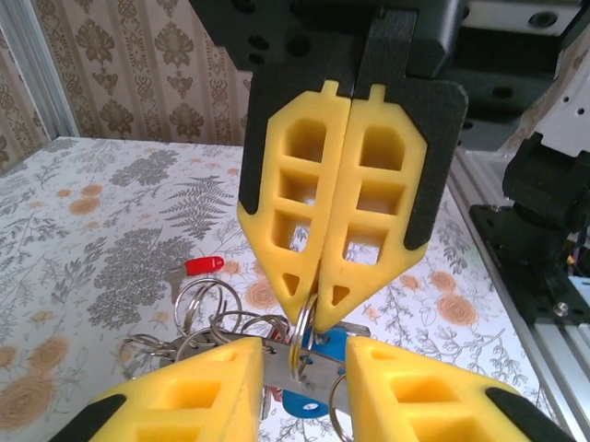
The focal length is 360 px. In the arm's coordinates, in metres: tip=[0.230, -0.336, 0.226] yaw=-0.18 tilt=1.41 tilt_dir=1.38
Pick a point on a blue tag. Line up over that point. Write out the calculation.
Blue tag: pixel (301, 407)
Spot straight below the gripper: (304, 408)
Error right in the picture ≈ 0.000 m
Error up in the picture ≈ 0.007 m
Picture right, in the arm's axes = (cos(yaw), sin(yaw)) = (cos(-0.18), sin(-0.18)) = (0.984, -0.179)
Picture up, in the arm's axes = (-sin(yaw), cos(yaw)) = (0.179, 0.984)
Move = error right · picture right + error up · picture up = 0.000 · (0.984, -0.179) + 0.007 · (0.179, 0.984) = (0.001, 0.007) m
Goal = tip + move = (0.230, -0.336) + (0.001, 0.007) = (0.231, -0.329) m
Distance to move = √(0.001² + 0.007²) = 0.007 m
Lined up already (within 0.02 m)? 0.007 < 0.02, so yes
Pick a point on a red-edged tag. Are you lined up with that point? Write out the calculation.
Red-edged tag: pixel (207, 264)
Spot straight below the gripper: (304, 408)
Error right in the picture ≈ -0.104 m
Error up in the picture ≈ 0.246 m
Picture right, in the arm's axes = (cos(yaw), sin(yaw)) = (cos(-0.18), sin(-0.18)) = (0.984, -0.179)
Picture up, in the arm's axes = (-sin(yaw), cos(yaw)) = (0.179, 0.984)
Move = error right · picture right + error up · picture up = -0.104 · (0.984, -0.179) + 0.246 · (0.179, 0.984) = (-0.058, 0.261) m
Goal = tip + move = (0.230, -0.336) + (-0.058, 0.261) = (0.172, -0.075) m
Distance to move = √((-0.058)² + 0.261²) = 0.267 m
Lined up (within 0.02 m)? 0.267 ≥ 0.02, so no
